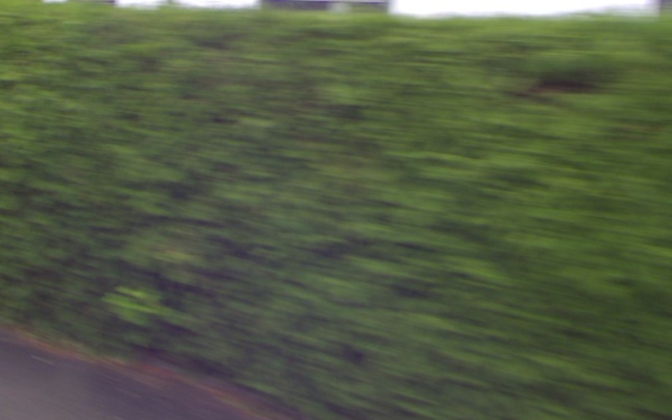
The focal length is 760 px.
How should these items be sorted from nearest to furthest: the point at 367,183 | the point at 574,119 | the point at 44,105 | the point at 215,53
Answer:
1. the point at 574,119
2. the point at 367,183
3. the point at 215,53
4. the point at 44,105

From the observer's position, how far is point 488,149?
10.6 feet

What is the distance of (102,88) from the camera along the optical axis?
3913 millimetres

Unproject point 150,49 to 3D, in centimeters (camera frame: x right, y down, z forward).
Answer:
(-96, -79, 380)

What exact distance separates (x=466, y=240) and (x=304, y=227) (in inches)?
28.1

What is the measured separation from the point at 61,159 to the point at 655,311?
2888 mm

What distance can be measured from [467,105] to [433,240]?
554 millimetres

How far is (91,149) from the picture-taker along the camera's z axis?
393 cm

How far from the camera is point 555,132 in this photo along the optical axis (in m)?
3.13

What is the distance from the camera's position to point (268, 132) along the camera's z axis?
355cm

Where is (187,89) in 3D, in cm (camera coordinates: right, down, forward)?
(-76, -59, 379)

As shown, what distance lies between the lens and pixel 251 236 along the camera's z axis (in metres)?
3.67

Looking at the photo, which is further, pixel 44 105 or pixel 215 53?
pixel 44 105

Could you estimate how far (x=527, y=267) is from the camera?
320 cm

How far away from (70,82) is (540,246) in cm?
251

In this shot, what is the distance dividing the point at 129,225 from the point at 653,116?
2.53 metres

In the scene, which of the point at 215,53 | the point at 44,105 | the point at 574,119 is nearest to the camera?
the point at 574,119

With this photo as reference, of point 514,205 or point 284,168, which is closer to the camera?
point 514,205

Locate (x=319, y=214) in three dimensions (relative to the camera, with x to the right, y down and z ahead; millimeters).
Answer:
(-81, 17, 3479)

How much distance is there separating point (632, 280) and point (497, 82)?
885 millimetres

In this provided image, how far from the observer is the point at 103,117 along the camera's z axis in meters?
3.87

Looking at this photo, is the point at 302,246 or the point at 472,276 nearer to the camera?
the point at 472,276

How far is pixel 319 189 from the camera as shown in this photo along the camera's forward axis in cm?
349
